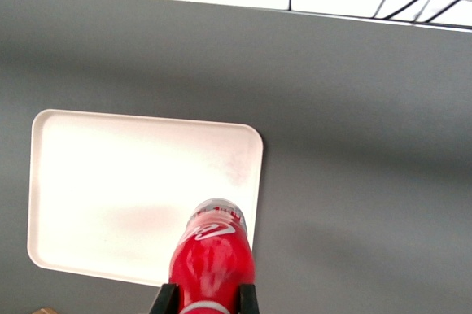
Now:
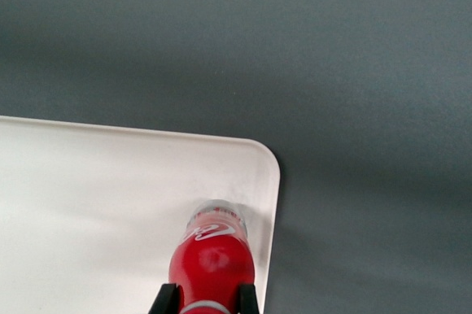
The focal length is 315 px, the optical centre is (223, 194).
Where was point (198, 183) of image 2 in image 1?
[208, 155]
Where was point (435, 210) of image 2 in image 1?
[363, 171]
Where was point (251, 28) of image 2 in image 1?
[242, 55]
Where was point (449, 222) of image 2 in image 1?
[372, 179]
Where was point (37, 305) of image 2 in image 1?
[103, 238]
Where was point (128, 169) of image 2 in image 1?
[164, 147]
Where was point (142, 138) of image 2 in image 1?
[172, 127]
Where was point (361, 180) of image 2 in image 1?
[314, 152]
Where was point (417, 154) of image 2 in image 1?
[350, 134]
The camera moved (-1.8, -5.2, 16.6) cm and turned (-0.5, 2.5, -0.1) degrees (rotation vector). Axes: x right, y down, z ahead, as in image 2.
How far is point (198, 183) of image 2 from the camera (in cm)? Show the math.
In image 1: (208, 155)
Lens distortion: small
With the camera's turn undone = (208, 155) rotated by (0.5, -2.5, 0.1) degrees = (194, 152)
Shift in y = 152 - 183 = -31 px
Pixels from centre = 152 - 194 = -42 px
Depth = (focal length × move down - pixels from centre × move ahead) / shift = (315 × (-5.2) - (-42) × 16.6) / (-31) = (-1638 - (-697.2)) / (-31) = -940.8 / (-31) = 30.3 cm
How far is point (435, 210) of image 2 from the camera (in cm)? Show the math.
In image 1: (363, 171)
Lens distortion: small
With the camera's turn undone = (363, 171) rotated by (0.5, -2.5, 0.1) degrees = (347, 169)
Shift in x = 347 - 435 = -88 px
Pixels from centre = 347 - 223 = 124 px
Depth = (focal length × move right - pixels from centre × move ahead) / shift = (315 × (-1.8) - 124 × 16.6) / (-88) = (-567 - 2058.4) / (-88) = -2625.4 / (-88) = 29.8 cm
